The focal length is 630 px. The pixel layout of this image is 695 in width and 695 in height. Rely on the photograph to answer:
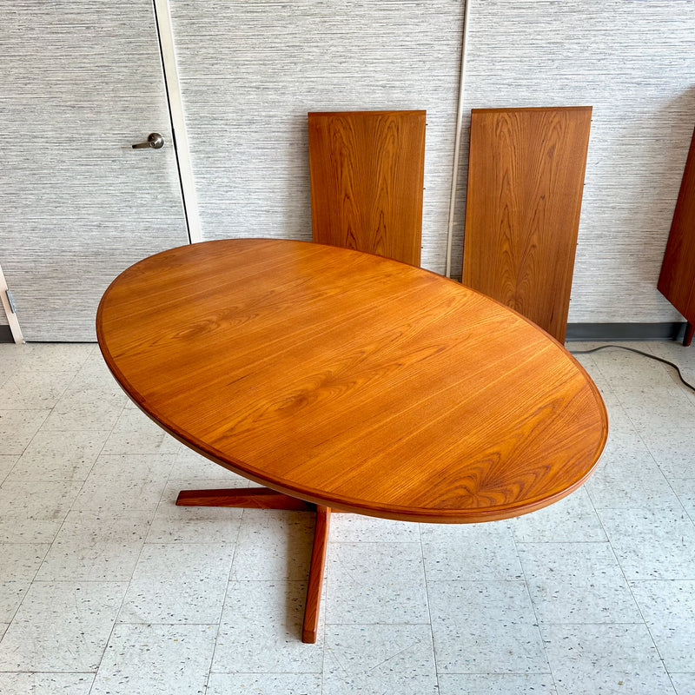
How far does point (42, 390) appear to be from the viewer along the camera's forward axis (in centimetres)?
273

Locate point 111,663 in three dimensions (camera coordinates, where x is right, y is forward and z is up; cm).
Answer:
(-61, 164, -82)

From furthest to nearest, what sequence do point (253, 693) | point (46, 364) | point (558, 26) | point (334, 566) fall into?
point (46, 364) → point (558, 26) → point (334, 566) → point (253, 693)

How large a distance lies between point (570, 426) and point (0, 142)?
2.52m

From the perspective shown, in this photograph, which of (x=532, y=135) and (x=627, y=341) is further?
(x=627, y=341)

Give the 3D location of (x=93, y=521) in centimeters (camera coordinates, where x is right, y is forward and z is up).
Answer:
(-83, 207, -57)

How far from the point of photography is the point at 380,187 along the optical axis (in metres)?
2.65

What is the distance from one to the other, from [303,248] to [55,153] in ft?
4.04

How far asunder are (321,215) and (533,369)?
147cm

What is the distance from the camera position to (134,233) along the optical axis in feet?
9.14

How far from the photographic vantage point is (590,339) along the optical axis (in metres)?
3.04

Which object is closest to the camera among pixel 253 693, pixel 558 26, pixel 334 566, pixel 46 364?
pixel 253 693

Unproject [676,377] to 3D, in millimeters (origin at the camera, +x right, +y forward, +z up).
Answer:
(1429, 2748, -130)

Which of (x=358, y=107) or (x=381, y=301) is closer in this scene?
(x=381, y=301)

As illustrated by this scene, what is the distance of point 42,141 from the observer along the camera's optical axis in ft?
8.55

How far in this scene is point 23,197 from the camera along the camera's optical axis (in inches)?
107

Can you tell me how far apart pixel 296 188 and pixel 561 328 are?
1.35 meters

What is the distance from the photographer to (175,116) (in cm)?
256

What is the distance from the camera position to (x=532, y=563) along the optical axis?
1912mm

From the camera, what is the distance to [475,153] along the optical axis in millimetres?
2602

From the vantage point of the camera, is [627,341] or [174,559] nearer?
[174,559]

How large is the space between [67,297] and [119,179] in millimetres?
641

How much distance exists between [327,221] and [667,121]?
146 centimetres
